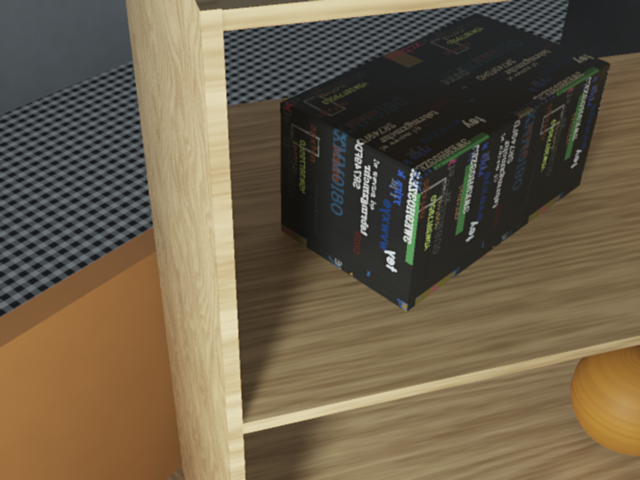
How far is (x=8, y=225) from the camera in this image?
6.629 ft

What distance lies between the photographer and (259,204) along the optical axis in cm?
39.8

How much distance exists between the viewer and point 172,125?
0.999 ft

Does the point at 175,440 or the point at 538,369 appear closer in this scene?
the point at 538,369

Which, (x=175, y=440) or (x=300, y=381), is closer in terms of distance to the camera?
(x=300, y=381)

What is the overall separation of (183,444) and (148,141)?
9.54 inches

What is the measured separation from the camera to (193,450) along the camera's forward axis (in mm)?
490

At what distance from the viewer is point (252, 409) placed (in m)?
0.301

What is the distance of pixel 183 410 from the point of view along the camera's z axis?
518 mm

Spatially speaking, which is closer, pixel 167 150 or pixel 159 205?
pixel 167 150

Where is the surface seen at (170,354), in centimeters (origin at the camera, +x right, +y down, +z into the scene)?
(-9.6, 7.4, 55.3)

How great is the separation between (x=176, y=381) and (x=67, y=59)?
2169 mm

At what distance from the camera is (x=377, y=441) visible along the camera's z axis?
0.479 metres

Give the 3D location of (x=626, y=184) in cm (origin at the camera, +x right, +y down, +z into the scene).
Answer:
(15.0, -2.7, 41.8)

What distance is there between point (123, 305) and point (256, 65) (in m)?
2.257

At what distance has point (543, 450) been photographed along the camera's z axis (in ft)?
1.564

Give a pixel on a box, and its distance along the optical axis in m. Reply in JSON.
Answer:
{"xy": [436, 152], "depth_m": 0.314}

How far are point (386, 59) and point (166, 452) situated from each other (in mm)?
373
